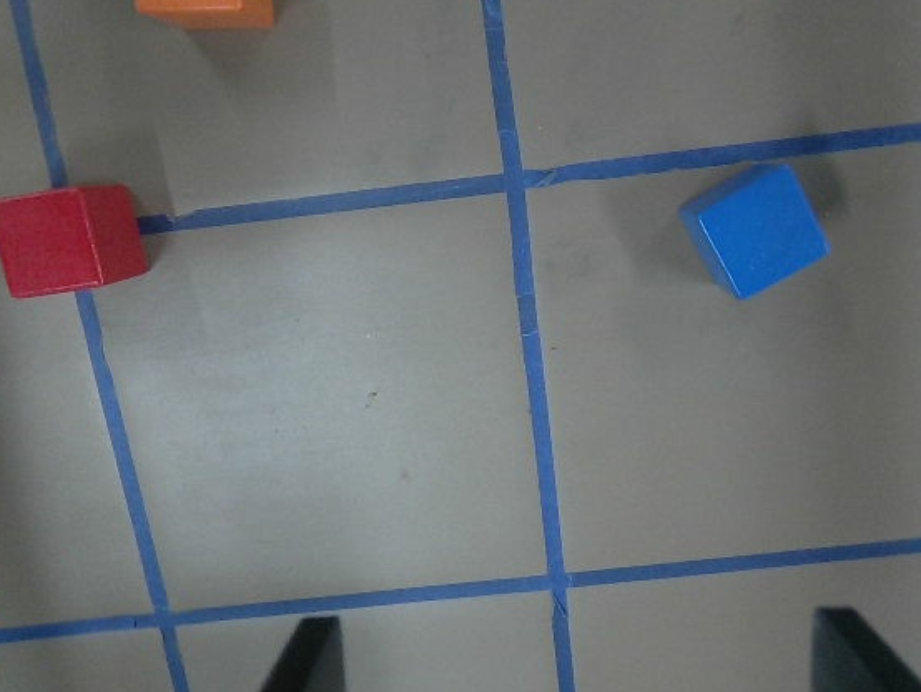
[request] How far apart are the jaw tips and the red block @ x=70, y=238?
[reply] The red block @ x=70, y=238 is 33.1 centimeters away.
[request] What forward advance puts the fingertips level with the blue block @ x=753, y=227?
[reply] Looks like 22.0 centimeters.
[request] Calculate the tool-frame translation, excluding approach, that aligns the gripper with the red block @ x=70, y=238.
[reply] Aligning the claw with the red block @ x=70, y=238 in the gripper frame takes 22.8 centimeters to the left and 8.8 centimeters up.
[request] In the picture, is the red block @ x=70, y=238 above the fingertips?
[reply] Yes.
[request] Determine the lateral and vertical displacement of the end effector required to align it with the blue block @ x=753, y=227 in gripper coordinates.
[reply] Go 10.1 centimeters to the right and 9.3 centimeters up.
